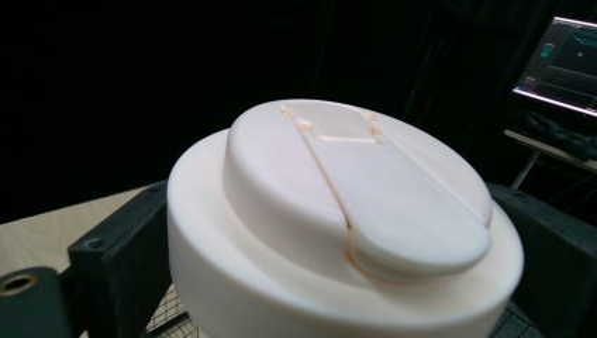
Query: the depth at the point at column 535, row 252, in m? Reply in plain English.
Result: It's roughly 0.07 m from the lens.
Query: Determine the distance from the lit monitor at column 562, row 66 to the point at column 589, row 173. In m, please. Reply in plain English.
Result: Around 0.58 m, point to point.
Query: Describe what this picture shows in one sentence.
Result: A round white plastic lid with a flip tab is seen up close between dark gripper parts, with a lit screen in the dark background.
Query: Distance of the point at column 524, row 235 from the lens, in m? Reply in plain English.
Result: The depth is 0.07 m.
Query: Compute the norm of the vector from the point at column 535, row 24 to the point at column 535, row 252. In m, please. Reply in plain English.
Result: Somewhere around 1.57 m.
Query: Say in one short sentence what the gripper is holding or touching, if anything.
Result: The white lidded object sits between the dark gripper parts, but it isn't clear whether they are touching it.
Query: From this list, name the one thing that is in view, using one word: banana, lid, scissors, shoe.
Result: Lid
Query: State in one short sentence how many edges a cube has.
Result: A cube has twelve edges.
